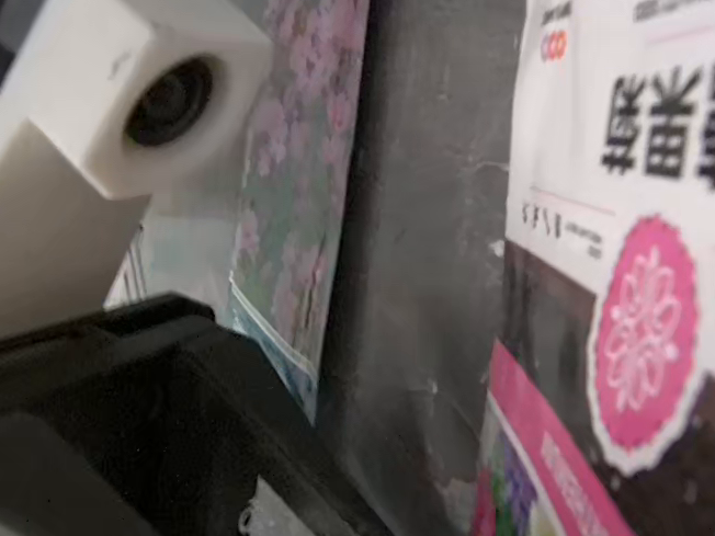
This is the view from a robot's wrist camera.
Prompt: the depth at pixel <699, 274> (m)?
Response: ~0.087 meters

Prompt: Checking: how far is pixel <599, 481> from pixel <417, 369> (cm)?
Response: ~6.1 centimeters

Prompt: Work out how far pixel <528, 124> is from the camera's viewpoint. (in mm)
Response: ~124 millimeters

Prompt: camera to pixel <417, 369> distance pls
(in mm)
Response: ~160 millimeters

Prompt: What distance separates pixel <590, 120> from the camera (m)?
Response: ~0.108 meters

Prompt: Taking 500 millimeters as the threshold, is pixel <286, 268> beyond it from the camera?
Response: nope

